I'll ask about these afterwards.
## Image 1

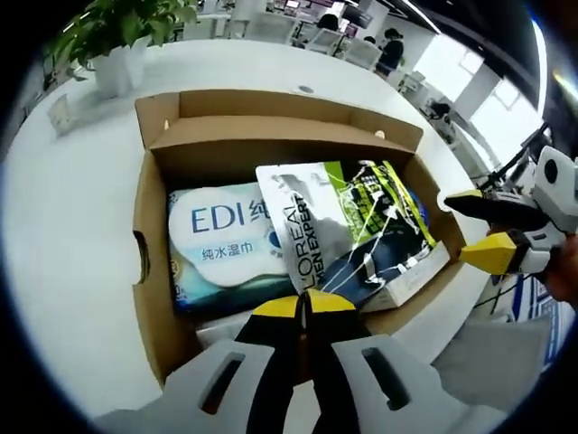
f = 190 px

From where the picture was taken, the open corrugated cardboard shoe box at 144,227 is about 8.2 centimeters away.
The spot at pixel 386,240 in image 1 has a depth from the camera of 15.1 centimeters.
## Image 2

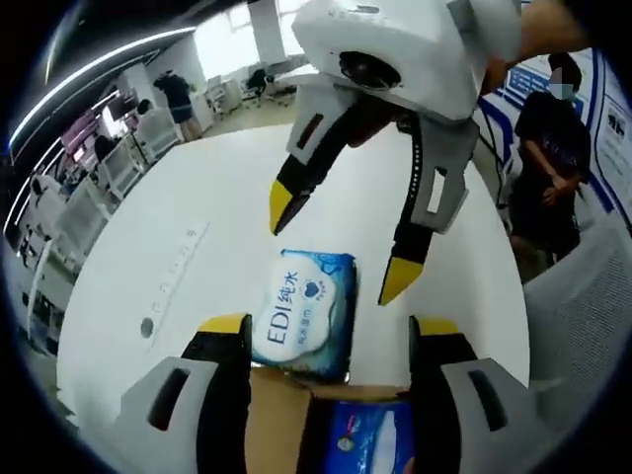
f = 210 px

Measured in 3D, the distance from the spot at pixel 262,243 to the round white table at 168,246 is 22.7 centimeters.
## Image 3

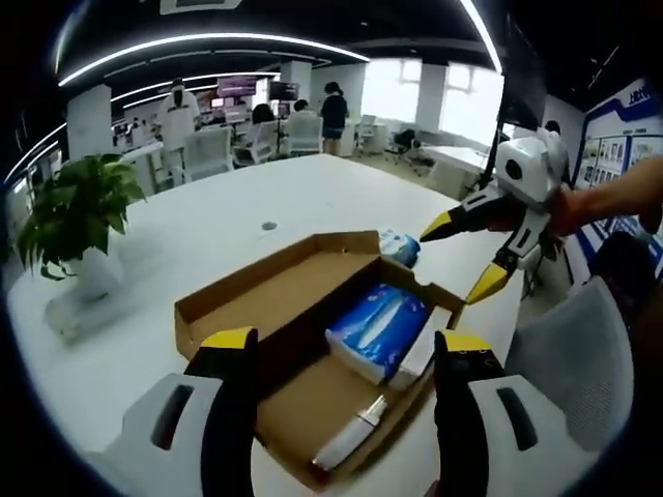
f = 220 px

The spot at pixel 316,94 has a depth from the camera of 579.7 centimeters.
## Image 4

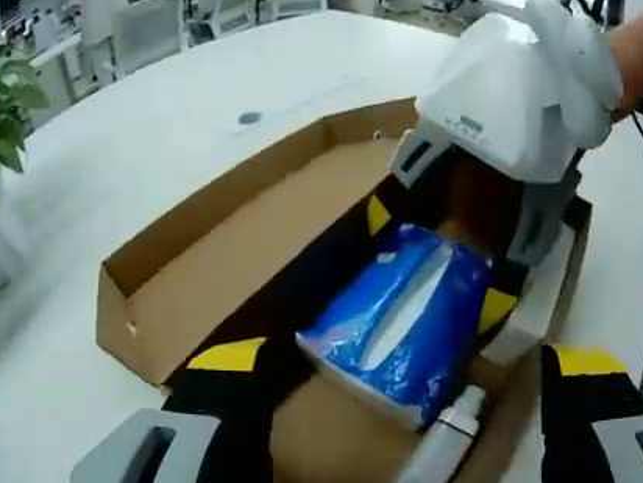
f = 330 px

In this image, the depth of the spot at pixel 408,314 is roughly 19.7 centimeters.
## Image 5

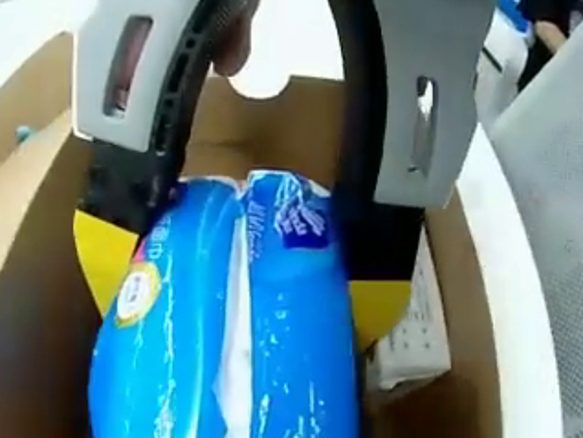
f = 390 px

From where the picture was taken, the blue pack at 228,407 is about 7.8 centimeters away.
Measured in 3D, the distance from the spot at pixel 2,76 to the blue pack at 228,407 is 49.5 centimeters.
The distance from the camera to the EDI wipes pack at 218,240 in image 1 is 11.4 centimeters.
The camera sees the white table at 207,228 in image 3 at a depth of 51.3 centimeters.
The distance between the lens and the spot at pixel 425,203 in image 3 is 76.0 centimeters.
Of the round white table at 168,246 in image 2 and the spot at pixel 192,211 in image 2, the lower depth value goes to the round white table at 168,246 in image 2.
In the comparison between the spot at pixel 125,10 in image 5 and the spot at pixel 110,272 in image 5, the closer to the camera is the spot at pixel 125,10 in image 5.
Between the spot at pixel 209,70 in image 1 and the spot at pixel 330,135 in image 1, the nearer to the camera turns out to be the spot at pixel 330,135 in image 1.
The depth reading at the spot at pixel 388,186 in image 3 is 86.8 centimeters.
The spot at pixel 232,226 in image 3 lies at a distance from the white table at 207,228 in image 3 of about 7.4 centimeters.
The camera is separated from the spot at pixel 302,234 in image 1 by 12.8 centimeters.
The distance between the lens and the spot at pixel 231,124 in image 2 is 300.3 centimeters.
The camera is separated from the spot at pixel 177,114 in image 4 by 52.6 centimeters.
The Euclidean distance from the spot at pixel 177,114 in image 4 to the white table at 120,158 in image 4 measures 13.3 centimeters.
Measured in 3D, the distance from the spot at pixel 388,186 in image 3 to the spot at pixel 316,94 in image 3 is 667.3 centimeters.
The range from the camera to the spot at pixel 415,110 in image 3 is 424.7 centimeters.
